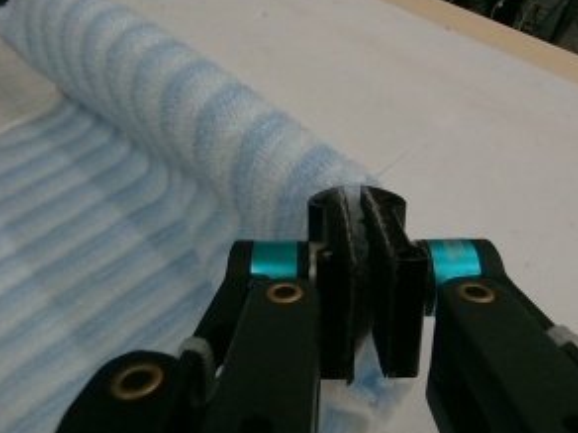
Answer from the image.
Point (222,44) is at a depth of 12.8 inches.
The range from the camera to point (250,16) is 13.9 inches.
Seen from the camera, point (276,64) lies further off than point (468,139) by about 2.2 inches.
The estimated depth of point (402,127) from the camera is 10.2 inches.
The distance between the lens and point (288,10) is 14.1 inches.
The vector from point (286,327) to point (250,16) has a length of 13.6 inches.
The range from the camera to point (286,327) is 2.4 inches.
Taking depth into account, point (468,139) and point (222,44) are 7.6 inches apart.
